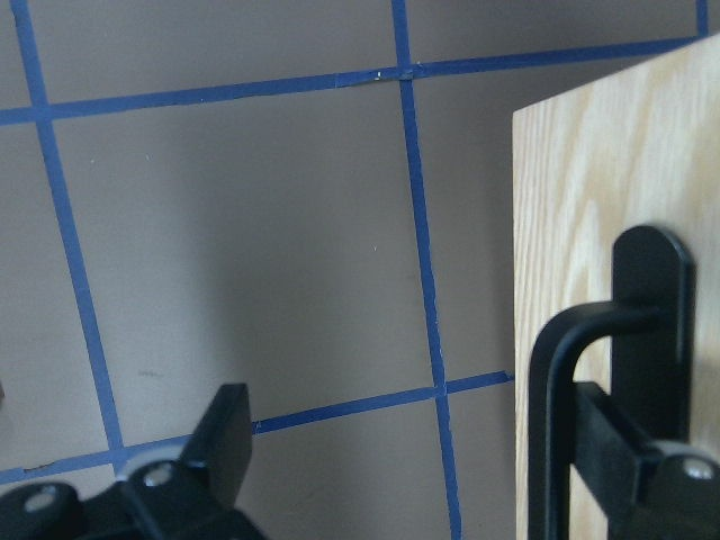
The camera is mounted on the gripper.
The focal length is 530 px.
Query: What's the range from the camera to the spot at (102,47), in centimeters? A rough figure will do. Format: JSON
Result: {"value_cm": 34}
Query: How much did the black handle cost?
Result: The photo can't show what the handle cost.
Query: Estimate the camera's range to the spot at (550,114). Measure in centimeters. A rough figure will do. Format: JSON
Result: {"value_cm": 23}
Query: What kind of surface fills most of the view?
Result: A grey surface with blue grid lines
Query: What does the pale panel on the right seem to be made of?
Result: Wood
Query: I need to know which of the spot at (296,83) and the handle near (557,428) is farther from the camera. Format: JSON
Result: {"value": "spot at (296,83)"}
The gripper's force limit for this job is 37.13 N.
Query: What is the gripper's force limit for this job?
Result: The gripper's force limit for this job is 37.13 N.
